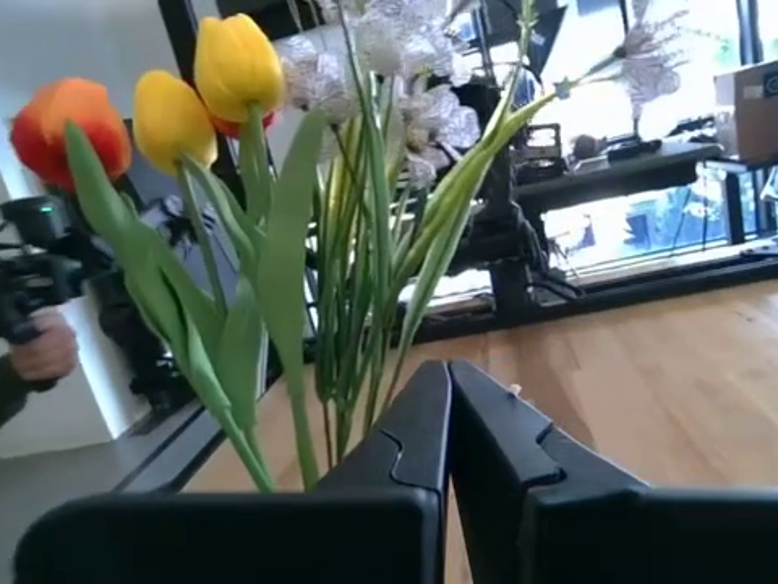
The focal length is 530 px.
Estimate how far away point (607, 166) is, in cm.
106.4
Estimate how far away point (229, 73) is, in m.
0.202
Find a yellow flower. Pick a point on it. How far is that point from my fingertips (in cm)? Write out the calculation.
Where the fingertips would meet: at (452, 383), depth ≈ 10.9 cm
Yellow flower: at (239, 78), depth ≈ 20.3 cm
Ahead = object depth - fingertip depth = 20.3 - 10.9 = 9.4 cm
Right of the fingertips ≈ -7.3 cm
Down from the fingertips ≈ -10.1 cm
Distance = sqrt(ahead^2 + right^2 + down^2) = sqrt(9.4^2 + (-7.3)^2 + (-10.1)^2) = 15.6 cm
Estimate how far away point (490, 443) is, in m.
0.071
